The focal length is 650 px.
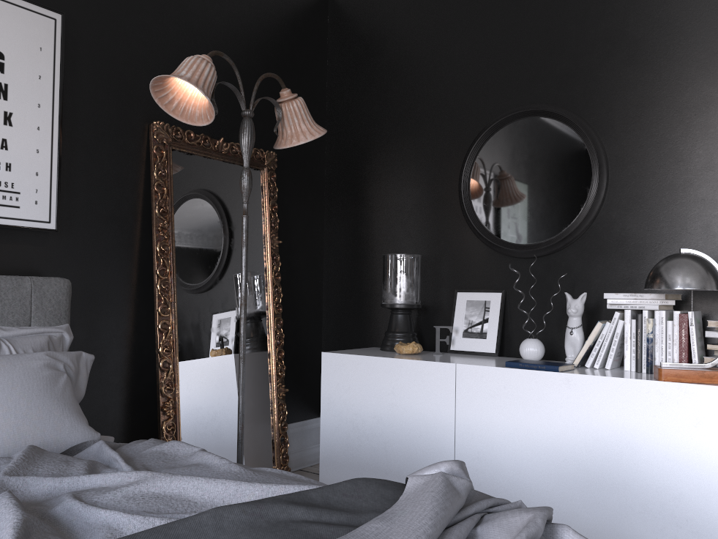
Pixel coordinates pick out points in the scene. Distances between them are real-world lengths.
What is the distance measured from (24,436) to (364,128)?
317 cm

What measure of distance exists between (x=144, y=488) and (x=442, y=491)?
0.78 metres

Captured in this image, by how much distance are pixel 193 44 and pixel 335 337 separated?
2.20 m

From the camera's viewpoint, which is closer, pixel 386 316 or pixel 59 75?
pixel 59 75

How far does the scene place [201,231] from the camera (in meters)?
3.83

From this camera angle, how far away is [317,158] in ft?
15.8

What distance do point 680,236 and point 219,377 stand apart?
2.68 metres

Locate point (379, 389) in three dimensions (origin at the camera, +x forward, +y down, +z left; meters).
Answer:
(3.74, 0.69, -0.12)

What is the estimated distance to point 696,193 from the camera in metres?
3.41

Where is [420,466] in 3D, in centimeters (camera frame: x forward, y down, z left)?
(355, 108, -34)

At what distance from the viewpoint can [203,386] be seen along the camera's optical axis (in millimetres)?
3725

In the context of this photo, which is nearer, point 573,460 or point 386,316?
point 573,460

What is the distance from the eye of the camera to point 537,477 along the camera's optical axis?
3.17m

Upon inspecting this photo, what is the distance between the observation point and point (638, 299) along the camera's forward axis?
322 cm

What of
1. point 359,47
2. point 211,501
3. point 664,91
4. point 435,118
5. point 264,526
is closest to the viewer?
point 264,526

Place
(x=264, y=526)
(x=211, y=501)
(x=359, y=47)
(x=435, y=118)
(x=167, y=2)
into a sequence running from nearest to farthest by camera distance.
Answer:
(x=264, y=526) → (x=211, y=501) → (x=167, y=2) → (x=435, y=118) → (x=359, y=47)

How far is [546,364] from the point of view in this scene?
3.21 m

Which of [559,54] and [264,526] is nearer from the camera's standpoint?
[264,526]

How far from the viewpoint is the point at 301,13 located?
15.4 feet

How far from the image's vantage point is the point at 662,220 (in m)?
3.50

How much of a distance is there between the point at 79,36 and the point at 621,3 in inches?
115

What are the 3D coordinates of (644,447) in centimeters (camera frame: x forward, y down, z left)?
(289, 79, -127)

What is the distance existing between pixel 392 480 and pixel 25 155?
99.7 inches
